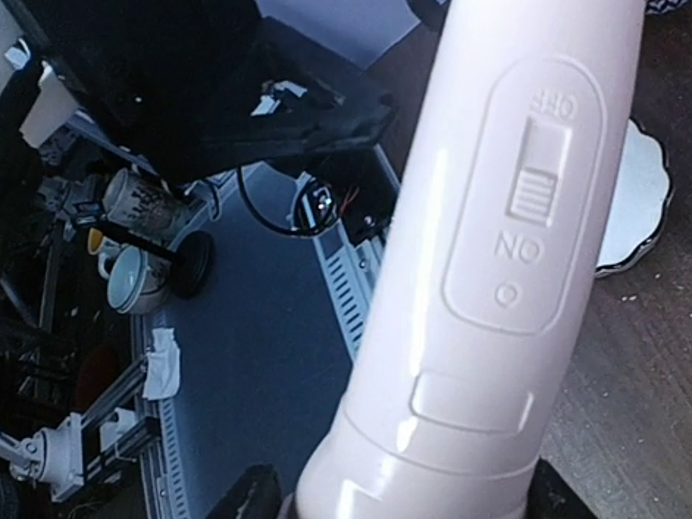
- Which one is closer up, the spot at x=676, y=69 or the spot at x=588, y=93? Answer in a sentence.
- The spot at x=676, y=69 and the spot at x=588, y=93 differ in depth, and the closer of them is the spot at x=588, y=93.
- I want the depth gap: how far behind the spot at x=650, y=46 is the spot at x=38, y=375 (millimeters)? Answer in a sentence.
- Relative to the camera, the spot at x=38, y=375 is deeper than the spot at x=650, y=46 by 2463 millimeters.
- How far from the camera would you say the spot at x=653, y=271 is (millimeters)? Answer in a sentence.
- By my estimate, the spot at x=653, y=271 is 329 millimeters from the camera.
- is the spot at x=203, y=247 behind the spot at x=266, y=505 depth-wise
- yes
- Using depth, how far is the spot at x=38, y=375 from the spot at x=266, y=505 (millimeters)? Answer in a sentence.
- In the real scene, the spot at x=38, y=375 and the spot at x=266, y=505 are separated by 3503 millimeters, point to point.
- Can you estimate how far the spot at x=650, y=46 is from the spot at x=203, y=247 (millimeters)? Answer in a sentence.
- The distance separating the spot at x=203, y=247 and the spot at x=650, y=46 is roughly 651 millimeters.
